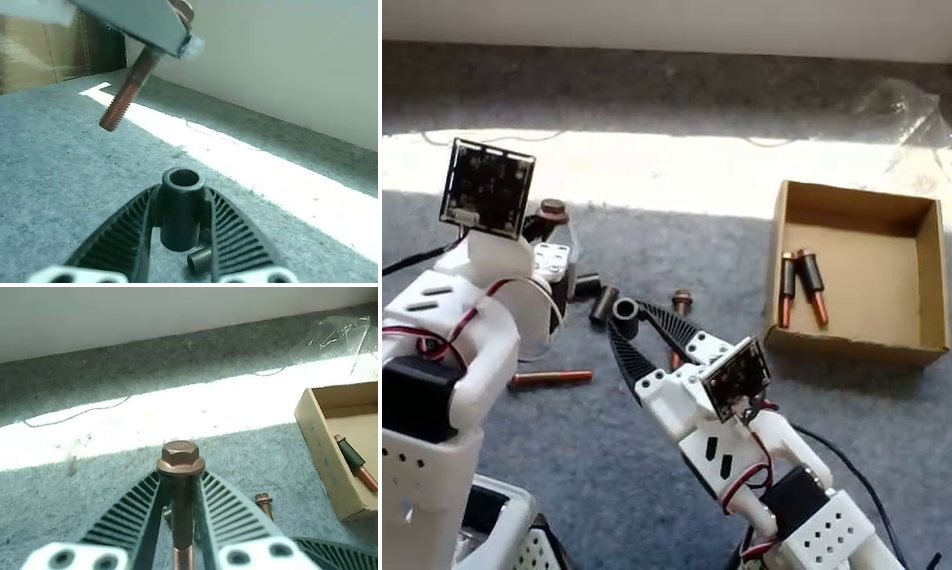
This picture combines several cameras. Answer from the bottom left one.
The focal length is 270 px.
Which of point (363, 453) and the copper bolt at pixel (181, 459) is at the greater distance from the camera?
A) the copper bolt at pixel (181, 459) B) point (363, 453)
B
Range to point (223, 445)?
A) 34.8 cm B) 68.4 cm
A
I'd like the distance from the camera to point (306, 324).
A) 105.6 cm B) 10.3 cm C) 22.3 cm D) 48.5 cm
D
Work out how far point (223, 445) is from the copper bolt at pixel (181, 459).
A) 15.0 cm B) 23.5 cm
B
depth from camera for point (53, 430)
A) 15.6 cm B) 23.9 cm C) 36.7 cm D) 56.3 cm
C
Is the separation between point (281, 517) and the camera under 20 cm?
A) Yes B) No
B
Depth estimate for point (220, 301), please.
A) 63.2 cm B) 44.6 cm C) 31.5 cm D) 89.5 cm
B
